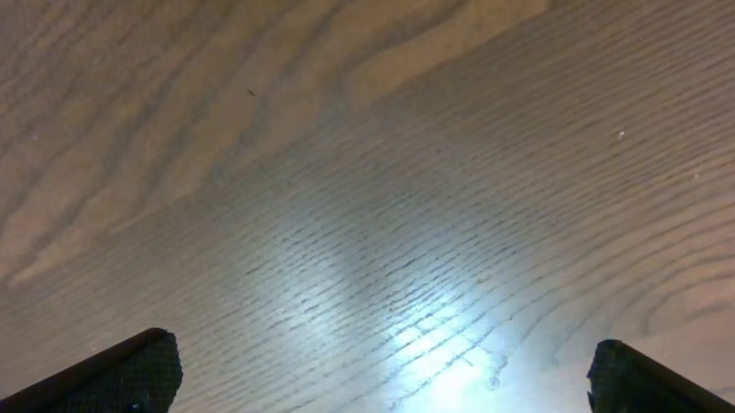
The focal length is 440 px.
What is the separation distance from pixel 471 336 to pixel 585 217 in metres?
0.088

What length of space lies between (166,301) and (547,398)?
0.745 feet

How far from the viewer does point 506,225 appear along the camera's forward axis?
0.721 feet

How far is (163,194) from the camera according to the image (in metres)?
0.232

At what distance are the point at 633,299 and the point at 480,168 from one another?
0.110 meters

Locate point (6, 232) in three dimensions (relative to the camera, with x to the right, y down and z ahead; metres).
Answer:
(-0.200, 0.014, 0.247)

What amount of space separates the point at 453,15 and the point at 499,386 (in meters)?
0.202

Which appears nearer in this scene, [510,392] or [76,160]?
[76,160]

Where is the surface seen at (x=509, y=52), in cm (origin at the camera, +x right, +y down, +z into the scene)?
(6.3, -6.9, 19.4)

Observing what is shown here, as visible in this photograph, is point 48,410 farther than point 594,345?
No

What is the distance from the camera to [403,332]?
9.68 inches

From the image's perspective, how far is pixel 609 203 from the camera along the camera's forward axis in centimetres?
21.1

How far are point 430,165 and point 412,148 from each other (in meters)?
0.012

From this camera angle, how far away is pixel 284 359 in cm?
25.9

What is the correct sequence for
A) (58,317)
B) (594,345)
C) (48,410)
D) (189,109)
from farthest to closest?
(58,317)
(594,345)
(189,109)
(48,410)

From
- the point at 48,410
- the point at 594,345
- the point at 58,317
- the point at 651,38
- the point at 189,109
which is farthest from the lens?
the point at 58,317

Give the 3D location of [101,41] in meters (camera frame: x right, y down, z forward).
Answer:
(-0.125, -0.078, 0.209)

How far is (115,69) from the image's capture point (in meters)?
0.213

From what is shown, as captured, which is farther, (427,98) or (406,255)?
(406,255)

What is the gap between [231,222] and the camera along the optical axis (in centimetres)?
23.3

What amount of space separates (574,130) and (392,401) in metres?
0.183

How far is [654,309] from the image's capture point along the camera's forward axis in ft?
0.743

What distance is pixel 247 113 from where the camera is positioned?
0.214 meters
